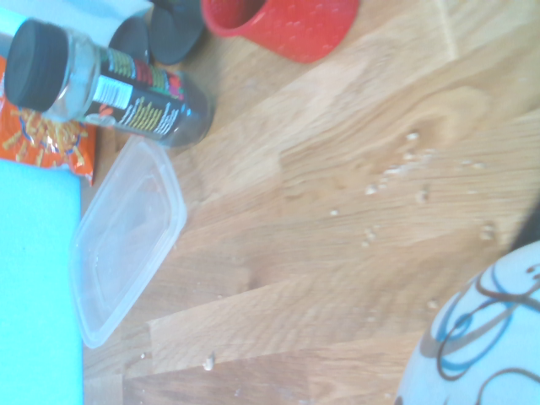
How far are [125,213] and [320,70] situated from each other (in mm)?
272

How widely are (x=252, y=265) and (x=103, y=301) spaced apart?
22.6 centimetres

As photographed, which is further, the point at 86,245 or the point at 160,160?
the point at 86,245

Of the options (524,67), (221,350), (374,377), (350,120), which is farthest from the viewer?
(221,350)

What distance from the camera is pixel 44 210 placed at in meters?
0.597

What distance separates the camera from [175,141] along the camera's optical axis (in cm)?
45.6

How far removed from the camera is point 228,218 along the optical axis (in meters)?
0.422

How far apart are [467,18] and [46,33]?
278 millimetres

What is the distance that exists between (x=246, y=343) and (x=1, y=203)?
1.137ft

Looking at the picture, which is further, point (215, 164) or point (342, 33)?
point (215, 164)

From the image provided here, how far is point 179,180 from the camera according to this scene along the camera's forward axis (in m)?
0.480

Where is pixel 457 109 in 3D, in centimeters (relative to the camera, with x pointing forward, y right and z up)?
(29.0, 10.5, 5.0)

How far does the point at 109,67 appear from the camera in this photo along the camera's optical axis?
0.391 m

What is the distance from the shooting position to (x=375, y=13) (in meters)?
0.343

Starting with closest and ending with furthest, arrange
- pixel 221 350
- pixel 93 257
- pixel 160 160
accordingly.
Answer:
pixel 221 350
pixel 160 160
pixel 93 257

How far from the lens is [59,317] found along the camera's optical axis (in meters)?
0.570

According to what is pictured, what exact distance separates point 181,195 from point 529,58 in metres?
0.308

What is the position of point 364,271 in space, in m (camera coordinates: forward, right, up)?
(0.318, 0.058, -0.045)

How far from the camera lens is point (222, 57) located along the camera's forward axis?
1.506 ft

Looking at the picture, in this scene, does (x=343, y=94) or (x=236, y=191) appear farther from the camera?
(x=236, y=191)

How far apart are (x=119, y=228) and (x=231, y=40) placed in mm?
228

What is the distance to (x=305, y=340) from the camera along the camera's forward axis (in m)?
0.344

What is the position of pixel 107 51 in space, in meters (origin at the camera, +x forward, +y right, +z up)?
(0.400, -0.127, 0.114)
